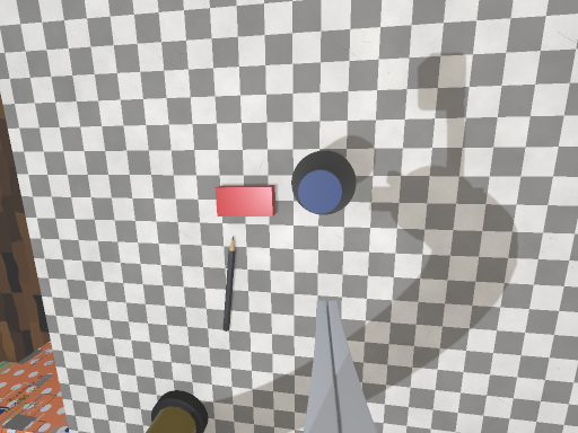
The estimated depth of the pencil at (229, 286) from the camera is 425 mm.
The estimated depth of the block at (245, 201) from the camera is 382 mm.
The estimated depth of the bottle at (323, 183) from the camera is 206 mm.
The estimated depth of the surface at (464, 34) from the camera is 325 mm.
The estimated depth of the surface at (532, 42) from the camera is 318 mm.
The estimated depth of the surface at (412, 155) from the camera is 360 mm.
